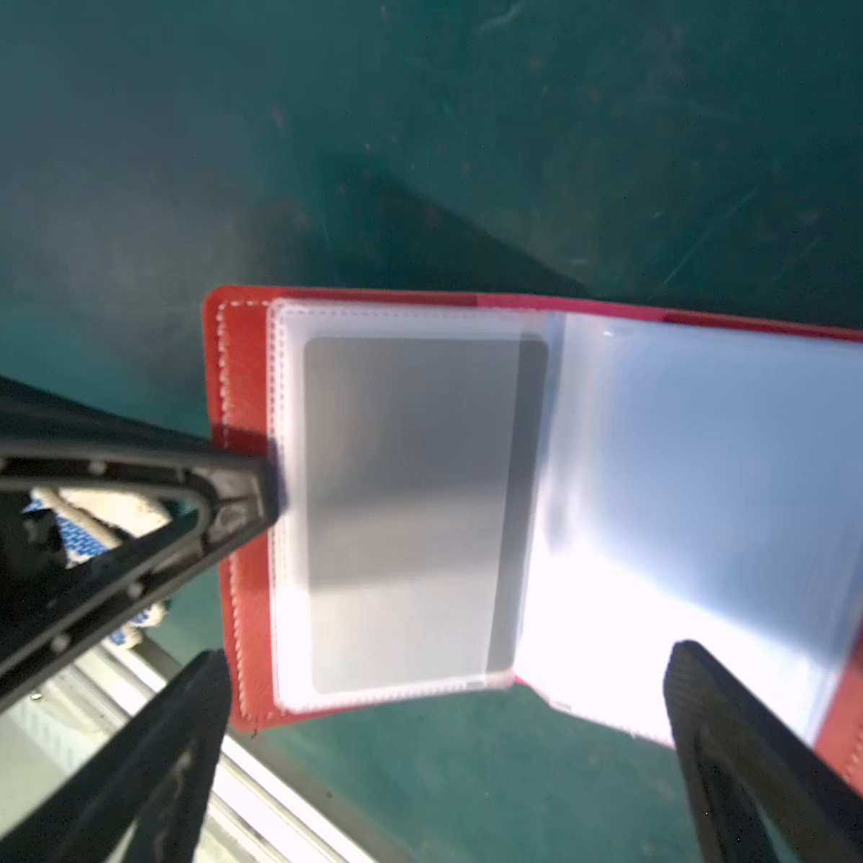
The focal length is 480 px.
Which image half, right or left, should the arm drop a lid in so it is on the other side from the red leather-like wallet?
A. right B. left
A. right
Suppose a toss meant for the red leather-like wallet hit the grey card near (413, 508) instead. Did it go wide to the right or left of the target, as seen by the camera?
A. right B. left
A. right
